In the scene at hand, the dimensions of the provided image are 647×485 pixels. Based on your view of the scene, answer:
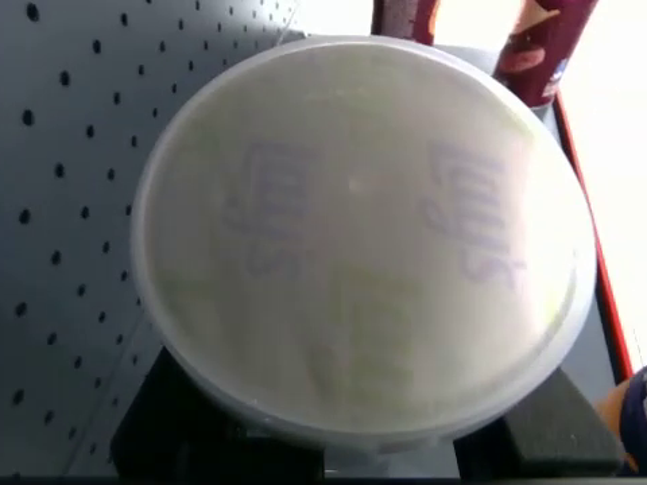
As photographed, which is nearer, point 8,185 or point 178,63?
point 8,185

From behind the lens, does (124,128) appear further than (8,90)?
Yes

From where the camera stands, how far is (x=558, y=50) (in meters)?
0.423

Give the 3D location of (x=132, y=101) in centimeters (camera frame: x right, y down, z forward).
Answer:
(-11.1, -8.2, 25.3)

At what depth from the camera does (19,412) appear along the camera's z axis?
19.2 cm

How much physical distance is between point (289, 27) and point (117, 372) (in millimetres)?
422

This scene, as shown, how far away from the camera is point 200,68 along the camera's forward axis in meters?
0.326

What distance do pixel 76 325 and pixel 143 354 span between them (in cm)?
6.2

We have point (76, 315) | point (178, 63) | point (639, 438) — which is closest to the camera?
point (639, 438)

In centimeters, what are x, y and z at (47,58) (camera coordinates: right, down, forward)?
(-12.4, -8.3, 19.5)

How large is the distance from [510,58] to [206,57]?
0.960 ft

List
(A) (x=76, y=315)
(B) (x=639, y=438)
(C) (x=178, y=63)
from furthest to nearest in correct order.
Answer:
1. (C) (x=178, y=63)
2. (A) (x=76, y=315)
3. (B) (x=639, y=438)

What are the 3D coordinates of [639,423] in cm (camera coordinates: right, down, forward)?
(11.7, 6.8, 16.8)

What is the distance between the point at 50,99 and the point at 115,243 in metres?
0.080

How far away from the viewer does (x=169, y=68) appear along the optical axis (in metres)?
0.286

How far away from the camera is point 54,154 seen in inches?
7.88

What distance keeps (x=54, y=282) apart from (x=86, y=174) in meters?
0.056

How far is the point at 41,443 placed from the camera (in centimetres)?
20.4

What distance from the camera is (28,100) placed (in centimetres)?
18.7

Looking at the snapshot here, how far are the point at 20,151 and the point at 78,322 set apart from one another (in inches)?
3.46

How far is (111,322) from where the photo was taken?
0.242m

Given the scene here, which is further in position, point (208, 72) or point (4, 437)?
point (208, 72)

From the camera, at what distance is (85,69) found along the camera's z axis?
0.712ft
